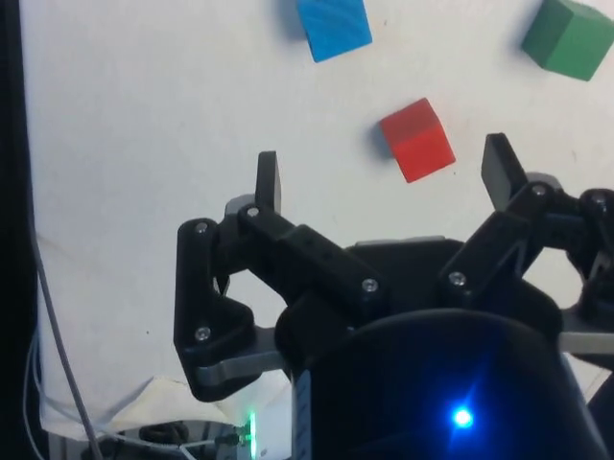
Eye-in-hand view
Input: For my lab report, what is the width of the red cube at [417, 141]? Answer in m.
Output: 0.051 m
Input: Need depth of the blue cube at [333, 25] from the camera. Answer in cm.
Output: 45.1 cm
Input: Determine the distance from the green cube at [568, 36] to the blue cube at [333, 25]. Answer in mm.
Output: 196 mm
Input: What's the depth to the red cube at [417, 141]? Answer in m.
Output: 0.529 m
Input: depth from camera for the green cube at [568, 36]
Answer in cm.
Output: 48.3 cm
